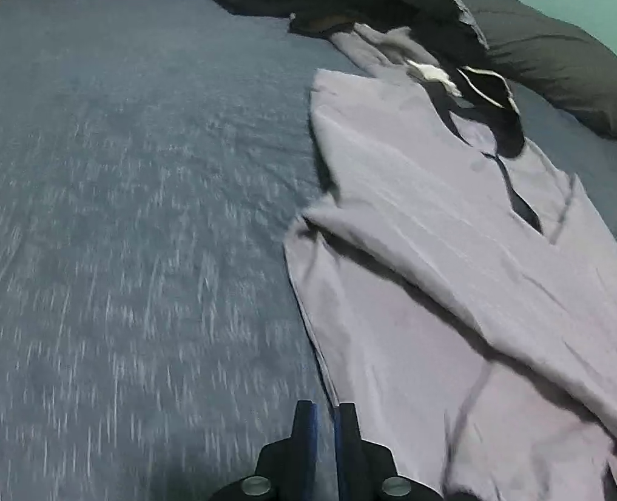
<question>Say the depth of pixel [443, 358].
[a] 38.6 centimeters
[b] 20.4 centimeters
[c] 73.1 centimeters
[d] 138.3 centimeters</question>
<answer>b</answer>
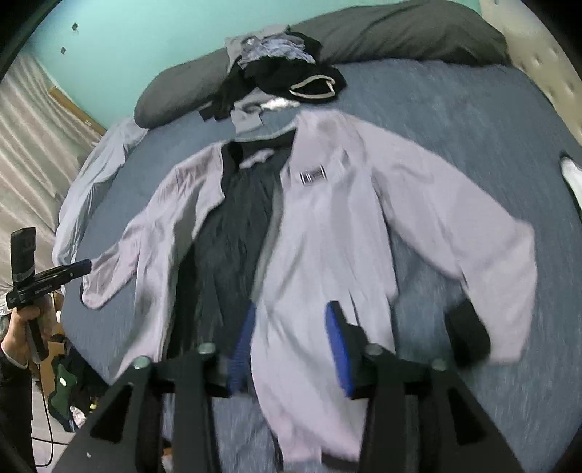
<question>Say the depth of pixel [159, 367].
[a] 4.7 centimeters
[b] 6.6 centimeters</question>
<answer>b</answer>
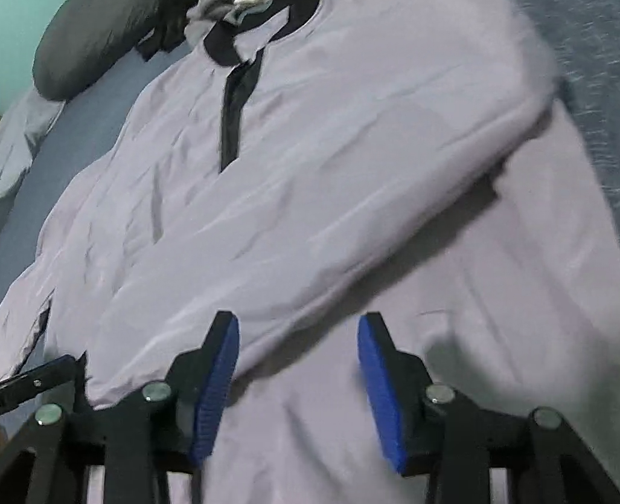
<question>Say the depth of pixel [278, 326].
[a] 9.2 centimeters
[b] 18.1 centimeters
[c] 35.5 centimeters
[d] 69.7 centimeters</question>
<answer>b</answer>
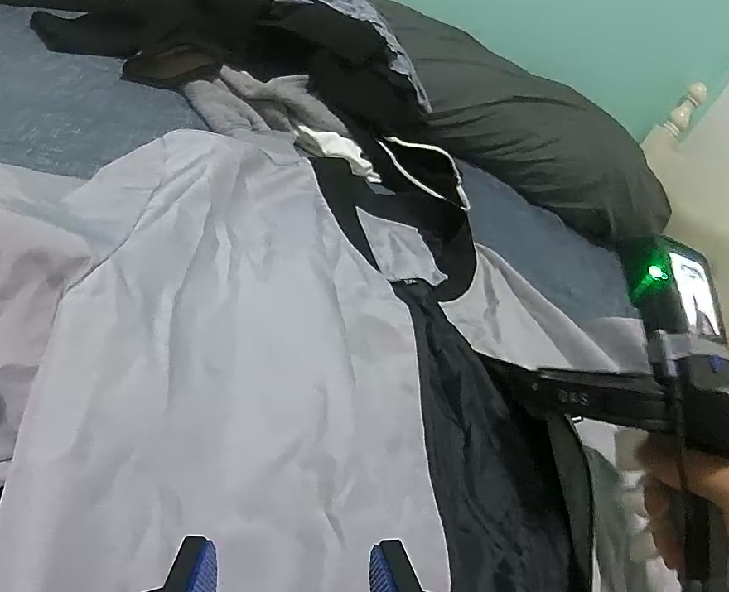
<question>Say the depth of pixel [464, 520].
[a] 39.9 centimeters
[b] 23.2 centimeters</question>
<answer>b</answer>
